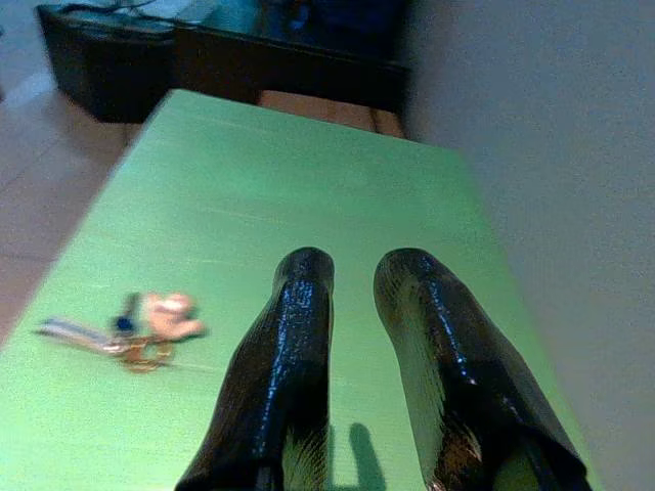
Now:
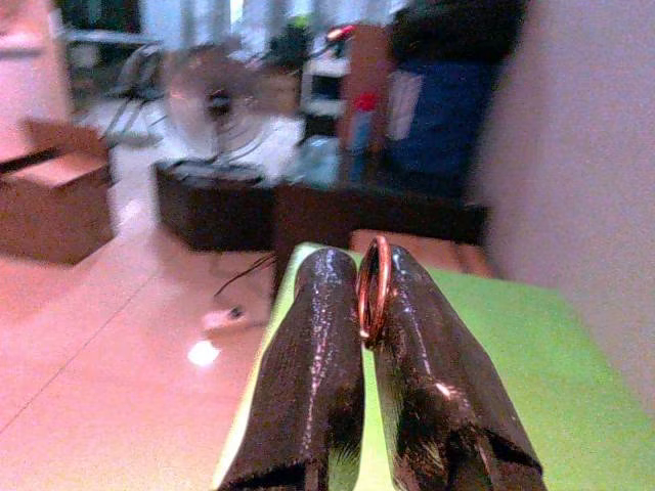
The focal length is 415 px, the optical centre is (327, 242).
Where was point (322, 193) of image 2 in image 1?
[228, 44]
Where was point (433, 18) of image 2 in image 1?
out of view
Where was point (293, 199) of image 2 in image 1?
[194, 50]
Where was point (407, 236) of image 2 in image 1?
[323, 100]
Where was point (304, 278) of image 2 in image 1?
on the gripper
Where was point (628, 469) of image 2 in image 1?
hidden
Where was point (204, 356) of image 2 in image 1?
hidden
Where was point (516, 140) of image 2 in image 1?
out of view
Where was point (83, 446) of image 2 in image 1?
out of view
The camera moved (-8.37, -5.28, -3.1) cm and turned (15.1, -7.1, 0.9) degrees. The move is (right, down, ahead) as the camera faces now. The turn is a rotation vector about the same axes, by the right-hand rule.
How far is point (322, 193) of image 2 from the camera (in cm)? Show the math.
In image 1: (228, 44)
Lens distortion: small
Without the rotation = (228, 44) rotated by (-15.1, 7.1, -0.9) degrees = (285, 169)
Disparity in x = 285 − 322 = -37 px
Pixels from centre = 285 − 327 = -42 px
Depth = (focal length × move right − pixels from centre × move ahead) ÷ disparity = (415 × (-8.37) − (-42) × (-3.1)) ÷ (-37) = (-3473.55 − 130.2) ÷ (-37) = -3603.75 ÷ (-37) = 97.4 cm
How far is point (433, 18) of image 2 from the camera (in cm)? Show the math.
In image 1: out of view, so can't triangulate
Depth ≈ 95.6 cm
